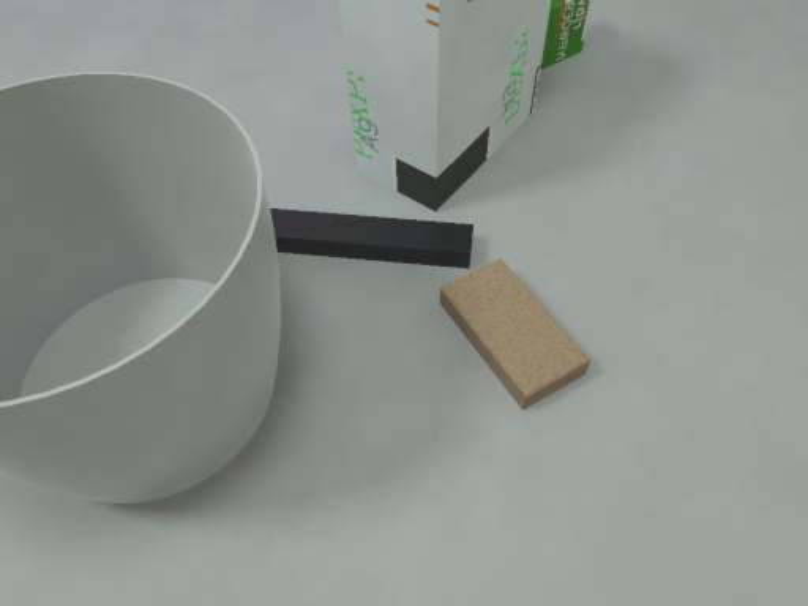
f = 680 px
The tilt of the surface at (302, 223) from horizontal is 0 deg.
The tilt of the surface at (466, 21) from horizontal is 90 deg.
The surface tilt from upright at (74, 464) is 6 deg.
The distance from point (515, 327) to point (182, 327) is 137 mm.
